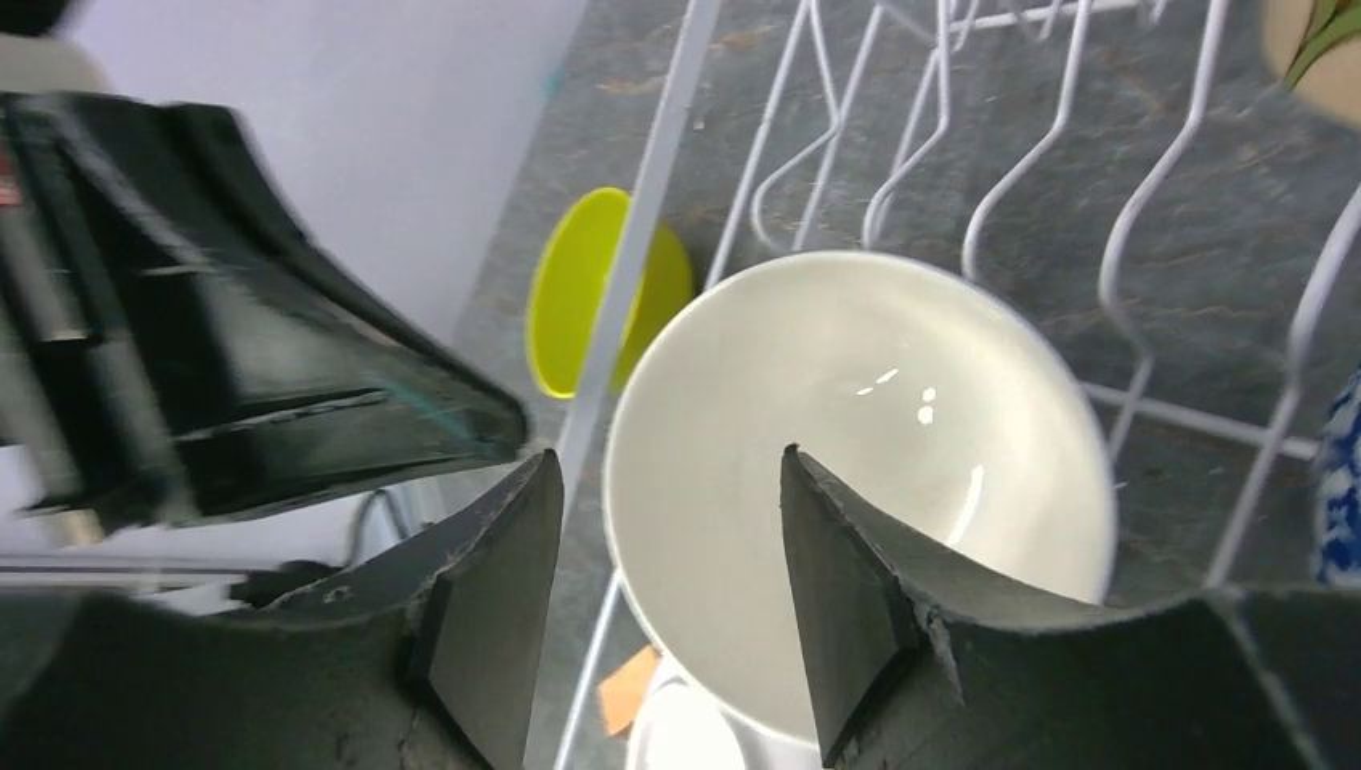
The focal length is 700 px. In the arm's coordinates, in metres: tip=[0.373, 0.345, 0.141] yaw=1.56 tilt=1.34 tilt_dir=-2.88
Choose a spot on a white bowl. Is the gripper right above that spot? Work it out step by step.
White bowl: pixel (843, 353)
Going straight down, the gripper lands at: (969, 520)
Error right in the image ≈ 0.013 m, ignoring height (the point only appears left of the landing spot because of the viewpoint)
Error up in the image ≈ 0.034 m
Image right, in the arm's axes = (cos(yaw), sin(yaw)) = (cos(1.56), sin(1.56)) = (0.011, 1.000)
Image up, in the arm's axes = (-sin(yaw), cos(yaw)) = (-1.000, 0.011)
Move = error right · image right + error up · image up = 0.013 · (0.011, 1.000) + 0.034 · (-1.000, 0.011) = (-0.034, 0.013) m
Target = tip + move = (0.373, 0.345) + (-0.034, 0.013) = (0.339, 0.358) m
Distance to move = √((-0.034)² + 0.013²) = 0.036 m
Lined up (within 0.02 m)? 0.036 ≥ 0.02, so no
